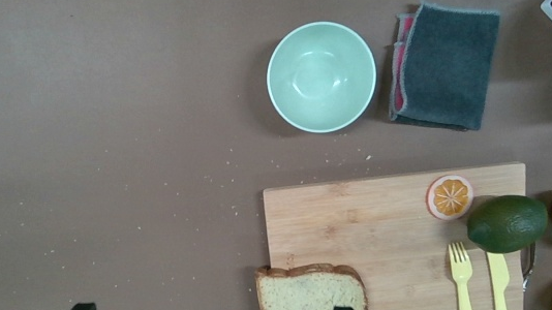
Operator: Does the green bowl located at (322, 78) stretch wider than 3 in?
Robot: yes
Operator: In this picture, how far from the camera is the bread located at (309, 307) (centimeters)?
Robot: 51.8 cm
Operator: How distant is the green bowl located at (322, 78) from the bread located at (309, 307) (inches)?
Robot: 11.5 in
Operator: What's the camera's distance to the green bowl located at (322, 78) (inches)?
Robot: 18.8 in
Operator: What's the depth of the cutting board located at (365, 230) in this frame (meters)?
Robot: 0.515 m
